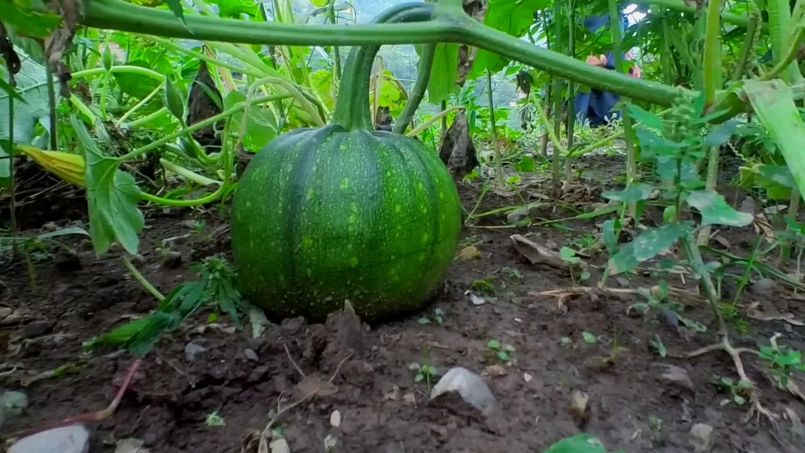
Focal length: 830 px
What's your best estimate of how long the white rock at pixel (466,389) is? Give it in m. 0.045
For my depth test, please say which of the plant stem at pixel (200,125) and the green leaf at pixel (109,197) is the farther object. plant stem
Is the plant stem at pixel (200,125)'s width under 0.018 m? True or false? True.
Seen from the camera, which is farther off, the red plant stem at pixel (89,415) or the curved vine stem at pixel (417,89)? curved vine stem
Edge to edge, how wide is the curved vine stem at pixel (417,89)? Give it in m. 0.012
